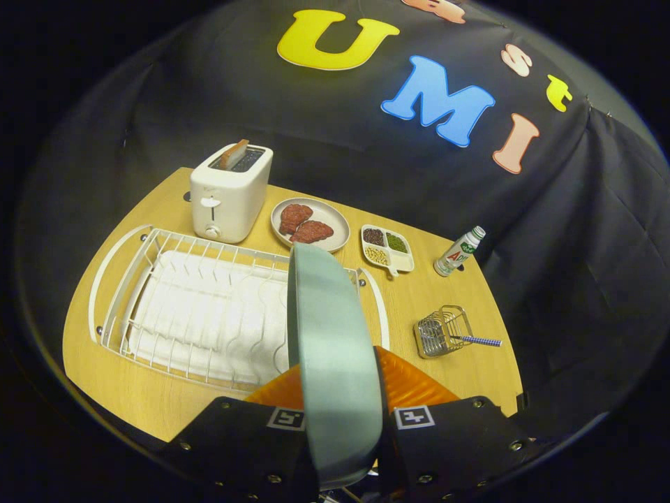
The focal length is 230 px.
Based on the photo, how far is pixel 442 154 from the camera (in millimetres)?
670

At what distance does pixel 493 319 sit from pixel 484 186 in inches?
23.61

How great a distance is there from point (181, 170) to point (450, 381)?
1.01 meters

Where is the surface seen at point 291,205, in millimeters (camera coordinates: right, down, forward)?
(-119, -144, 601)

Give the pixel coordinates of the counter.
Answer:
(181, 405)

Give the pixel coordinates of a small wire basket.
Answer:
(443,332)

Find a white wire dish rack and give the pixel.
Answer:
(209,314)

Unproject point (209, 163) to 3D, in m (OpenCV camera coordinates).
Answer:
(-0.250, -0.197, 0.368)

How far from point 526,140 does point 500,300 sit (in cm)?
84.9

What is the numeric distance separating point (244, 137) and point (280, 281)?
53.2 cm

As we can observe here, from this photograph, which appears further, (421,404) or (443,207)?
(443,207)

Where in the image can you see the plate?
[328, 349]

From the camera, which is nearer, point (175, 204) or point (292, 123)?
point (175, 204)

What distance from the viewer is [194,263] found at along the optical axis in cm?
37.6

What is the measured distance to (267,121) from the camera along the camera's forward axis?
56.2 cm

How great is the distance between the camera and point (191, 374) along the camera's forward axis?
241 mm

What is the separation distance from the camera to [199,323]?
1.001 ft

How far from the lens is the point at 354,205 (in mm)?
822

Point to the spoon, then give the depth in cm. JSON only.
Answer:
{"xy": [478, 340], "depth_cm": 33.5}

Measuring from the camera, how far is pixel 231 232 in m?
0.42

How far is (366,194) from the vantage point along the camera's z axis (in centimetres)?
78.7

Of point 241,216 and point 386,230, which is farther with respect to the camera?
point 386,230
